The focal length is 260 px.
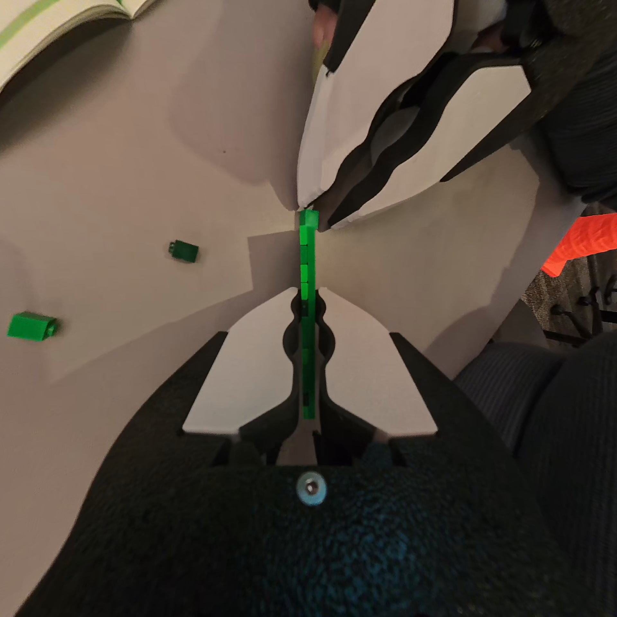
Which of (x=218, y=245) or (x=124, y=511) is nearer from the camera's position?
(x=124, y=511)

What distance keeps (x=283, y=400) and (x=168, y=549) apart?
0.035m

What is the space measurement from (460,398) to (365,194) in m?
0.099

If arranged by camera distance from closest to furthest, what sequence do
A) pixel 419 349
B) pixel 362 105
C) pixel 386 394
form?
1. pixel 386 394
2. pixel 362 105
3. pixel 419 349

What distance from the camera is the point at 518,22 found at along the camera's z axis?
87 mm

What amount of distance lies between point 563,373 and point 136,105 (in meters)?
0.297

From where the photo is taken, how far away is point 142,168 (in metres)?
0.109

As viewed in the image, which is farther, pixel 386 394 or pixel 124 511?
pixel 386 394

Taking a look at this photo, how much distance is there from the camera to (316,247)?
152 millimetres

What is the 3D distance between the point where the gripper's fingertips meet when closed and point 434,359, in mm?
140

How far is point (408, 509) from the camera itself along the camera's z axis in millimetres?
47

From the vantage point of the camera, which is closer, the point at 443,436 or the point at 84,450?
the point at 443,436

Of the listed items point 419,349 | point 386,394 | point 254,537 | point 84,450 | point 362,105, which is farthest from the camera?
point 419,349

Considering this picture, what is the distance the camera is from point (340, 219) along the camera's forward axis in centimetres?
13.8

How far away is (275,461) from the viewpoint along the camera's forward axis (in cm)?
16.3

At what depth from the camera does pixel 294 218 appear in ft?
0.468

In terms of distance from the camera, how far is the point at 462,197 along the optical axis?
19.9 centimetres

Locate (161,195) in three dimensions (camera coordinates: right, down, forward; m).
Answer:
(-0.065, -0.050, 0.114)

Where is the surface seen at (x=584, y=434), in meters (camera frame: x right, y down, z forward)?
(0.155, 0.071, 0.145)

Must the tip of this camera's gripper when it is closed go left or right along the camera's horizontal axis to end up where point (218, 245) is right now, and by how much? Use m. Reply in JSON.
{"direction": "left", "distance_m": 0.045}

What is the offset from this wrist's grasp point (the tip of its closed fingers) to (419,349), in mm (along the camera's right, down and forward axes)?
(89, 41, 64)

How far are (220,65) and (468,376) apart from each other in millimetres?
271

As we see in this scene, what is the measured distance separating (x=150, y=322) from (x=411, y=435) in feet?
0.382

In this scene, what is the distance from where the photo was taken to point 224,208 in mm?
126

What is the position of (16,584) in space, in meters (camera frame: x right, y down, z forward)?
(-0.129, 0.121, 0.114)

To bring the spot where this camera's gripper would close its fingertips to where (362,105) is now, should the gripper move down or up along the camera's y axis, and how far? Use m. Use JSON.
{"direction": "up", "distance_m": 0.067}

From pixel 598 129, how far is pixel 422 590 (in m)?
0.303
